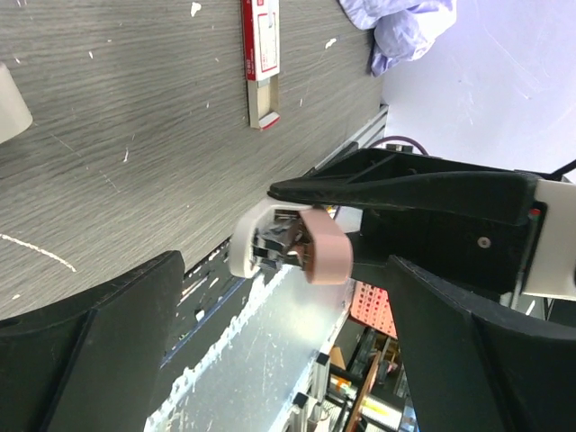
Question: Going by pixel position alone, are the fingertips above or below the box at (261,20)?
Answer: Below.

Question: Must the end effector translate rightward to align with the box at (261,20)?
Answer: No.

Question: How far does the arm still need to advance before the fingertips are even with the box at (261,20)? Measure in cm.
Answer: 21

